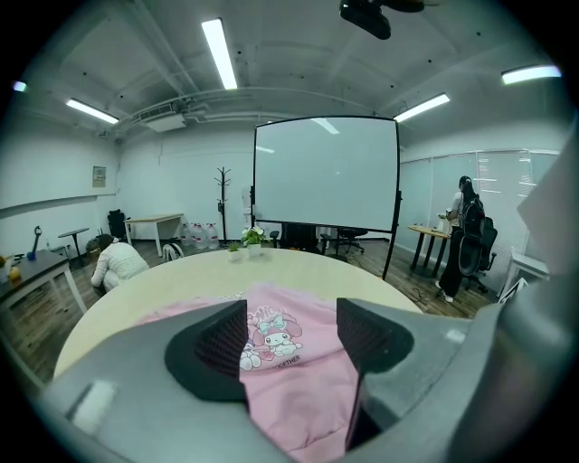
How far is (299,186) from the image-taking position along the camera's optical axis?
3.487 feet

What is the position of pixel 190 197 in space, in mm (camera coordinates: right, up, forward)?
(-2337, 837, 2694)

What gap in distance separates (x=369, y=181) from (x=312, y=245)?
1040mm

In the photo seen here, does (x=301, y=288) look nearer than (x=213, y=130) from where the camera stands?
Yes

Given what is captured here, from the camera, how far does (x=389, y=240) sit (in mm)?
3668

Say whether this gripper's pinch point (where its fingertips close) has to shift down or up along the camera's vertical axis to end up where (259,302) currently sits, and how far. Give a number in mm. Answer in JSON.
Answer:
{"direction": "down", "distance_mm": 131}

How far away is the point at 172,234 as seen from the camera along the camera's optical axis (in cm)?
279.8

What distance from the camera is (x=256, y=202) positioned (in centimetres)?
121.3

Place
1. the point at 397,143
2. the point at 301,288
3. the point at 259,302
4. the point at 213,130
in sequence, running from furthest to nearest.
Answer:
the point at 213,130, the point at 397,143, the point at 301,288, the point at 259,302

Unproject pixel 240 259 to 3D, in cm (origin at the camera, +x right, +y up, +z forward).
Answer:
(-24.0, -12.4, 61.2)

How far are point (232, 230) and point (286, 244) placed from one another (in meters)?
1.799

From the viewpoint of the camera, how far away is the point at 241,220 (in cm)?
295.4

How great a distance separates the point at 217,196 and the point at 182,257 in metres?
1.563

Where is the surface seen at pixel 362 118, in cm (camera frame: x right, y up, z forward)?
(53.6, 87.0, 78.3)

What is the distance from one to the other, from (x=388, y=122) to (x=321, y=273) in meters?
1.190

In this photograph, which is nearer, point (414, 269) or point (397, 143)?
point (397, 143)

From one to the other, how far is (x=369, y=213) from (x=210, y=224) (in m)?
3.036

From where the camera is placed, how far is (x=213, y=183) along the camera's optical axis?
2.709 metres

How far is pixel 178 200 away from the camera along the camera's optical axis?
8.720 ft

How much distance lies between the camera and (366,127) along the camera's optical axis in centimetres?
79.3

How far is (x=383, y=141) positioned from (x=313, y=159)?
1.812ft

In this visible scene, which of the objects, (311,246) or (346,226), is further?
(311,246)

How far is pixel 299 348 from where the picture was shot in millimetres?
207

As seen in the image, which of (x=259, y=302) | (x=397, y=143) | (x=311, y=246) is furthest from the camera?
(x=311, y=246)

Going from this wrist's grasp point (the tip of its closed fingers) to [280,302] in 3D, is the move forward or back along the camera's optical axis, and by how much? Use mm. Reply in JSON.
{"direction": "forward", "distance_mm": 232}

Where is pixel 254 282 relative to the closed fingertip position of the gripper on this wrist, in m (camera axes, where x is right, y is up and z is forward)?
(-0.133, -0.114, 0.332)

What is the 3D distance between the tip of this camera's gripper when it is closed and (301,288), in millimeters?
334
